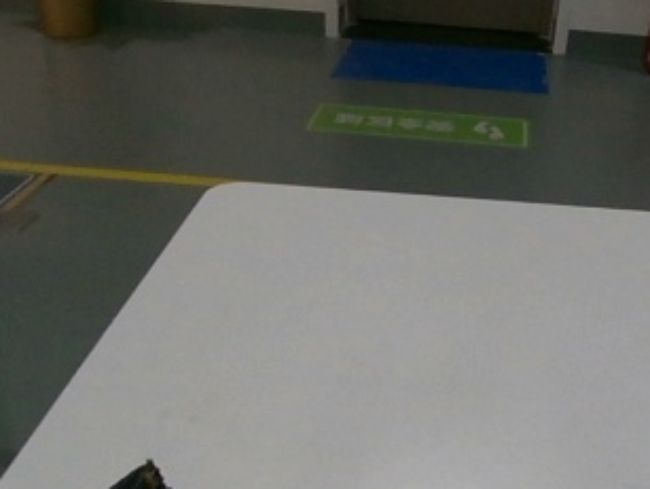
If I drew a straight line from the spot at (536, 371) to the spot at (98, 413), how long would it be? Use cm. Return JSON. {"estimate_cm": 25.7}
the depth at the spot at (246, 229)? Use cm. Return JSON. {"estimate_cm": 69.4}
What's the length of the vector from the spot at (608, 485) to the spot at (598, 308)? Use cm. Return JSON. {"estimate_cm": 19.1}
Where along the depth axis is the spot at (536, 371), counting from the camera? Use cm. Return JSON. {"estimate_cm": 50.8}
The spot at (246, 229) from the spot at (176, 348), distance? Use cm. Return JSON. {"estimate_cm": 17.3}
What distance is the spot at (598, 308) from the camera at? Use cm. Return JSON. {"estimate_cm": 57.6}
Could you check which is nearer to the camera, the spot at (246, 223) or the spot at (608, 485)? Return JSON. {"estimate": "spot at (608, 485)"}
